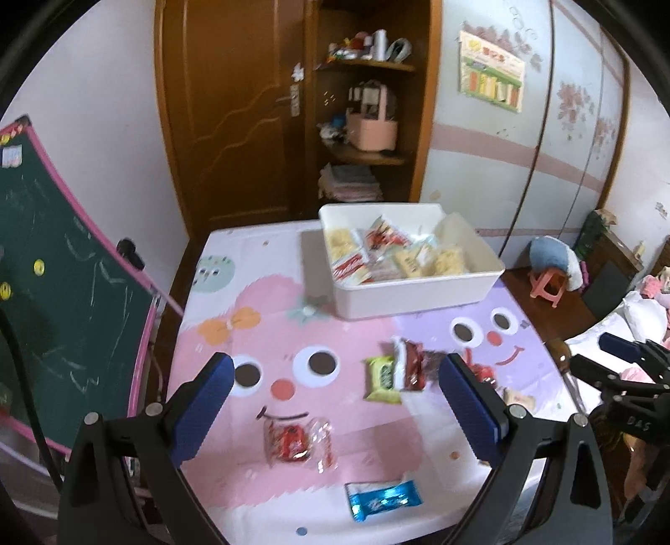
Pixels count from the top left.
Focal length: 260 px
Of the green pack at (383, 379) and the blue pack at (383, 499), which has the smaller depth?
The blue pack
Of the point at (380, 214) and the white bin at (418, 289), which has the smaller depth?
The white bin at (418, 289)
Of the point at (418, 249) and the point at (239, 118), which has the smaller depth?
The point at (418, 249)
Of the point at (531, 223) and the point at (445, 404), which has the smaller depth?
The point at (445, 404)
